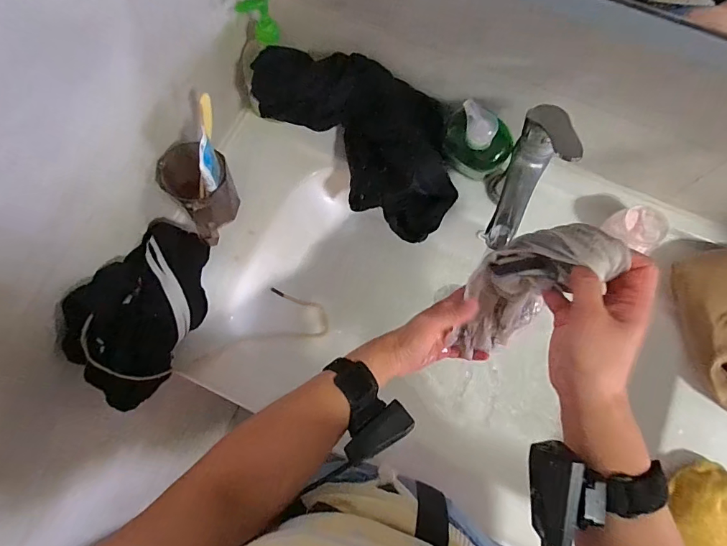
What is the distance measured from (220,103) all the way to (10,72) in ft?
0.948

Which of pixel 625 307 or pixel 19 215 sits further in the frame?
pixel 19 215

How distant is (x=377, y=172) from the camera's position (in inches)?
21.96

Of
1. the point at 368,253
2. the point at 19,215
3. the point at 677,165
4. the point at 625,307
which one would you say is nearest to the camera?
the point at 625,307

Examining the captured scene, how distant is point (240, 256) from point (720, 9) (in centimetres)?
59.3

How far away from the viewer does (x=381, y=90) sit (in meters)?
0.530

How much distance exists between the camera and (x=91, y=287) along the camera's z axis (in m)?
0.476

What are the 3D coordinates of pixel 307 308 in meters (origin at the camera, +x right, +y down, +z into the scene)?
(-0.085, 0.054, 0.638)

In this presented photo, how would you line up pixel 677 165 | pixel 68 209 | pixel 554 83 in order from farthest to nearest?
1. pixel 677 165
2. pixel 554 83
3. pixel 68 209

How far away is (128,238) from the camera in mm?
508

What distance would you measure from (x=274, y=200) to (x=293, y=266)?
0.326 feet

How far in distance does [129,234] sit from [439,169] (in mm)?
389

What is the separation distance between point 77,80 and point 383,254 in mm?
443

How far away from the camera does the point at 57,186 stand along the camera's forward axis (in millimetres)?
389

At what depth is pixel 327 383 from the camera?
39.4 centimetres

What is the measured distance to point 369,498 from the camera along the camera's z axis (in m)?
0.390

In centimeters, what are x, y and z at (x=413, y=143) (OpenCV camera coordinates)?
(6.4, -16.6, 53.8)

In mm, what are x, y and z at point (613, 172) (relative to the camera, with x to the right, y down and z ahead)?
(336, -136, 566)

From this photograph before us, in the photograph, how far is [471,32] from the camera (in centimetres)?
46.5

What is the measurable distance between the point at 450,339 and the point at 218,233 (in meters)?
0.328

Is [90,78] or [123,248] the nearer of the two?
[90,78]

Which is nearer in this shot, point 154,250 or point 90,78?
point 90,78

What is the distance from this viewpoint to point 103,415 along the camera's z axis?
591mm
